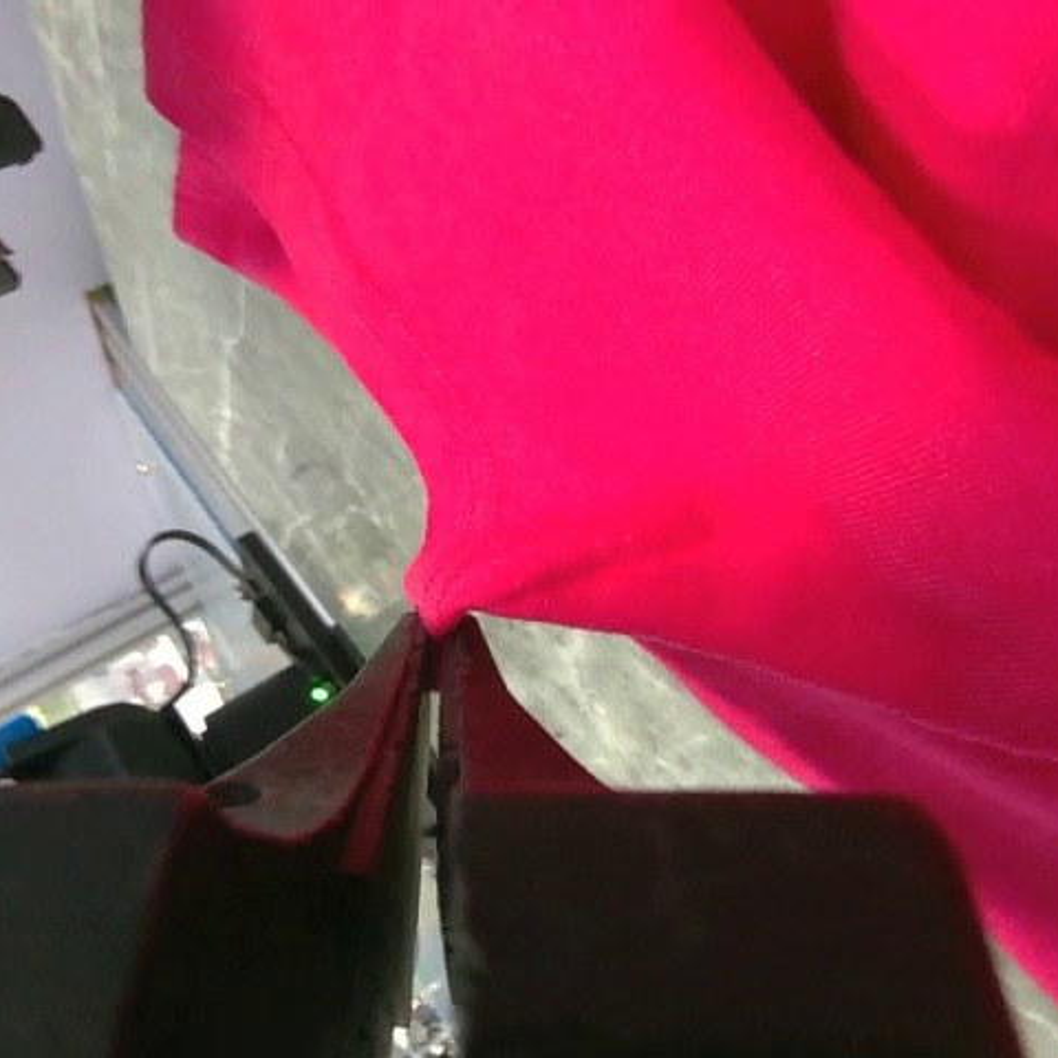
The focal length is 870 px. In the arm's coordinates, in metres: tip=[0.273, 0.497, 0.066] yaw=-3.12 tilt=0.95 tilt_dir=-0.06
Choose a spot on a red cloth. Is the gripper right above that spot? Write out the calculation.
Red cloth: pixel (746, 309)
Where the gripper would land: (528, 582)
Offset right in the picture ≈ 0.031 m
Offset up in the picture ≈ 0.072 m
Picture right, in the arm's axes = (cos(yaw), sin(yaw)) = (cos(-3.12), sin(-3.12)) = (-1.000, -0.022)
Picture up, in the arm's axes = (-sin(yaw), cos(yaw)) = (0.022, -1.000)
Move = offset right × picture right + offset up × picture up = 0.031 × (-1.000, -0.022) + 0.072 × (0.022, -1.000) = (-0.029, -0.073) m
Target = tip + move = (0.273, 0.497) + (-0.029, -0.073) = (0.244, 0.424) m
Distance to move = √((-0.029)² + (-0.073)²) = 0.079 m
Lined up (within 0.02 m)? 0.079 ≥ 0.02, so no
